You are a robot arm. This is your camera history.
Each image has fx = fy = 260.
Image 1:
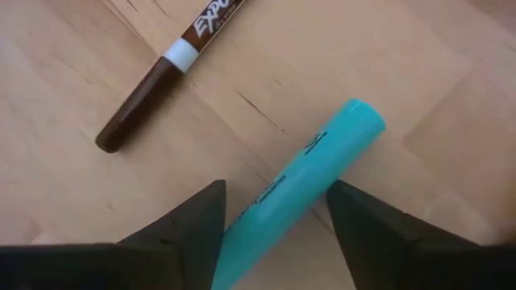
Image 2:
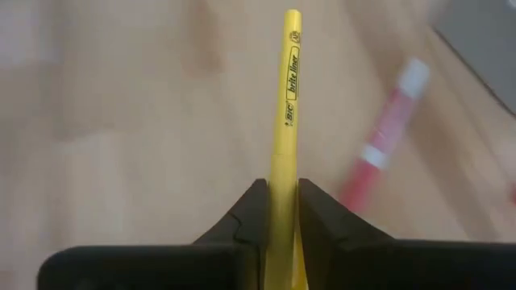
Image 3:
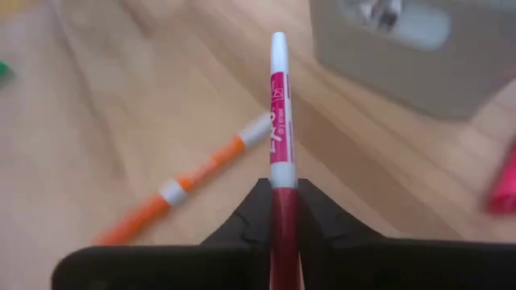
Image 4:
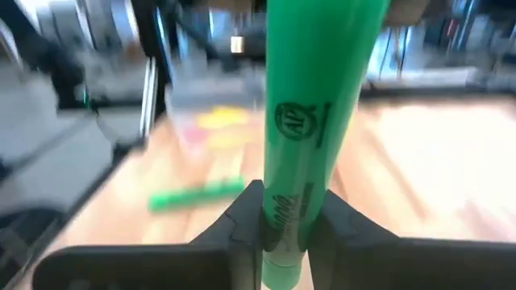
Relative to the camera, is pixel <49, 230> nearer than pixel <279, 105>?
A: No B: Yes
A
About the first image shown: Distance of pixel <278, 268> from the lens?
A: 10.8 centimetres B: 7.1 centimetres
A
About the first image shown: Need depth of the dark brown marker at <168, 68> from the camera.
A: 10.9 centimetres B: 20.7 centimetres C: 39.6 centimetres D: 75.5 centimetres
A
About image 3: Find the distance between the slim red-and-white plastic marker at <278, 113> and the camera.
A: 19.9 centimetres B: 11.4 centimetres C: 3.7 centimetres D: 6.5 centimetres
B
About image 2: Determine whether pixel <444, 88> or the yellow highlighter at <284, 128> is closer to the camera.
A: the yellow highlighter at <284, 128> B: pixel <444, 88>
A
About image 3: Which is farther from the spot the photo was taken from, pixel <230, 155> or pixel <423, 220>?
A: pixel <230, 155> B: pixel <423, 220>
A
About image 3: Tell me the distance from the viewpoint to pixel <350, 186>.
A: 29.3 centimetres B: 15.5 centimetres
B
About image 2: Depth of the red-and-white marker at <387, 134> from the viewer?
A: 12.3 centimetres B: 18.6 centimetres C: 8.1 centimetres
B
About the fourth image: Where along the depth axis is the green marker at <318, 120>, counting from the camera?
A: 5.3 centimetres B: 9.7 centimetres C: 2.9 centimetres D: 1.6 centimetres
A
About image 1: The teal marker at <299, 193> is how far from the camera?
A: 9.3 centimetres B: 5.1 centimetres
A
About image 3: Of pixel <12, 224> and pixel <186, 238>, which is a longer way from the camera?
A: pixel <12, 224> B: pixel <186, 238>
A
